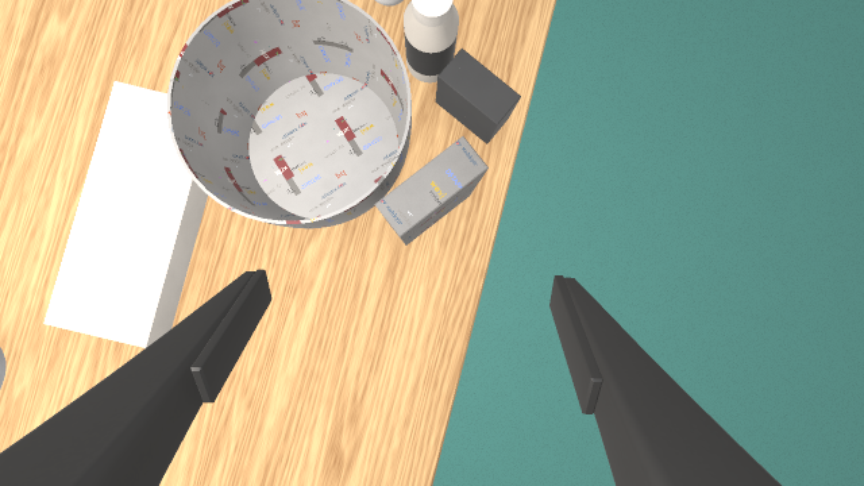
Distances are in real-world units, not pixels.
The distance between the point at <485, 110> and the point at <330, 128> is 14.4 cm.
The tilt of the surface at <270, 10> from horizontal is 89°.
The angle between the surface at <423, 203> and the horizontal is 0°.
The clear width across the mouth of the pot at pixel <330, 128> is 15.9 cm.
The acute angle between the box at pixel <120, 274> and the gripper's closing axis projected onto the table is 78°.
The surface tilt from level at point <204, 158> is 87°.
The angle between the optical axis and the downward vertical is 3°.
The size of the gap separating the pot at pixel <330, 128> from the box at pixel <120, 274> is 1.3 cm.
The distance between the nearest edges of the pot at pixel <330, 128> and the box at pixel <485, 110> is 3.0 cm.
